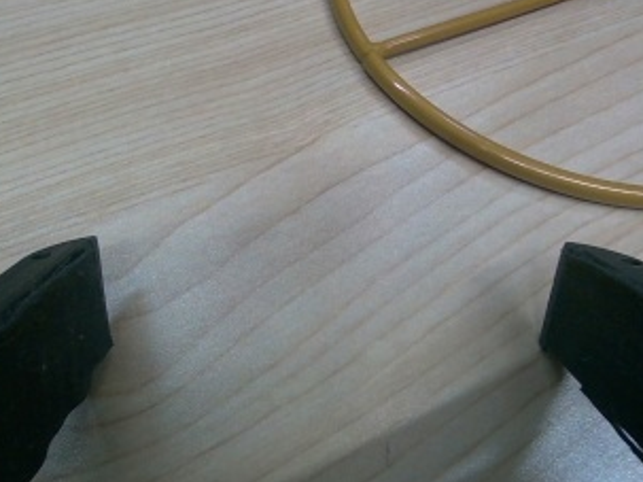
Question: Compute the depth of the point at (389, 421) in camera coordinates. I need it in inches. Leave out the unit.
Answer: 4.0

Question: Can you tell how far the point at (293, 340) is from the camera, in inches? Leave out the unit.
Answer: 4.2

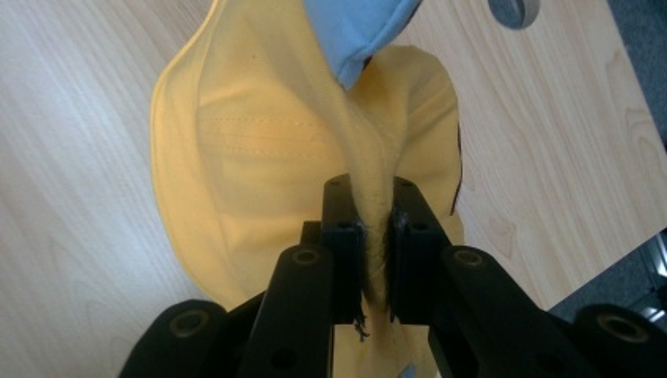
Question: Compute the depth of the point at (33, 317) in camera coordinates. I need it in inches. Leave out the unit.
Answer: 8.7

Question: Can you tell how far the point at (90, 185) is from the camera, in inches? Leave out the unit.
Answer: 8.8

